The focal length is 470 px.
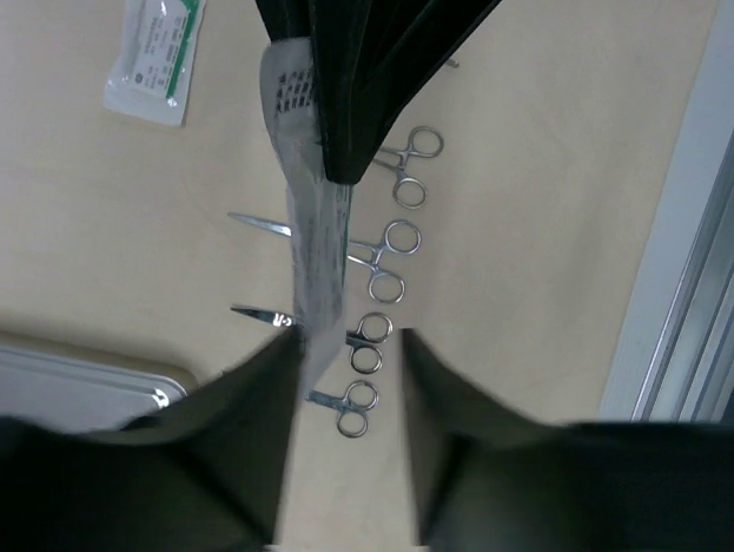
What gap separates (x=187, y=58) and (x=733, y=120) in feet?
1.492

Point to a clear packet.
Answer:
[313,231]

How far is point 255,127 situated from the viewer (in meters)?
0.368

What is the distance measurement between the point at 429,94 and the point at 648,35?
0.617 feet

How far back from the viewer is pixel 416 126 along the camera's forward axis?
1.231ft

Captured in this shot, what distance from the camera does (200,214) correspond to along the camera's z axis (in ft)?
1.225

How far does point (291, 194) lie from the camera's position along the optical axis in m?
0.134

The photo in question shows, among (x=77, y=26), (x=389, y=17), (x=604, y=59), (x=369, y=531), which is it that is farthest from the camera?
(x=369, y=531)

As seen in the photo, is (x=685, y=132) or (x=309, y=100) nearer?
(x=309, y=100)

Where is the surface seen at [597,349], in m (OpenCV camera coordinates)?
(0.207, 0.066, 0.411)

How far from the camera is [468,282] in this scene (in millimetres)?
395

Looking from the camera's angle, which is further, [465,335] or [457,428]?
[465,335]

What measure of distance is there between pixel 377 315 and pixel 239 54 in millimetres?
234

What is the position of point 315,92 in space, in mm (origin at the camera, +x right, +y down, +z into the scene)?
(-14, -48, 123)

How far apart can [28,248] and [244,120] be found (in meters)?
0.201

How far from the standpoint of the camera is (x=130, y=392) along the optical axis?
388 millimetres

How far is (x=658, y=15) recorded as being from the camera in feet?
1.235

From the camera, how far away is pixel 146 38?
0.353 m
